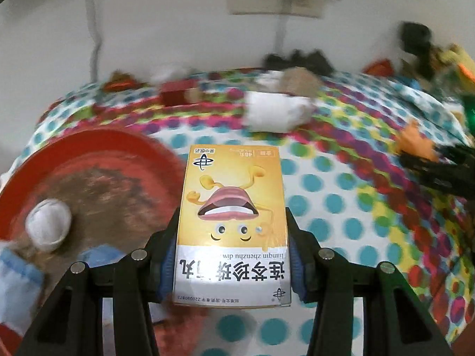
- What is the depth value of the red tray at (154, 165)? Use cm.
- 23.7 centimetres.
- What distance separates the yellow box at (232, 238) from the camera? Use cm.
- 9.0 centimetres.
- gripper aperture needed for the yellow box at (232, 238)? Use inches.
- 1.9 inches.
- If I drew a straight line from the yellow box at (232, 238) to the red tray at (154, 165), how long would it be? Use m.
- 0.174 metres.
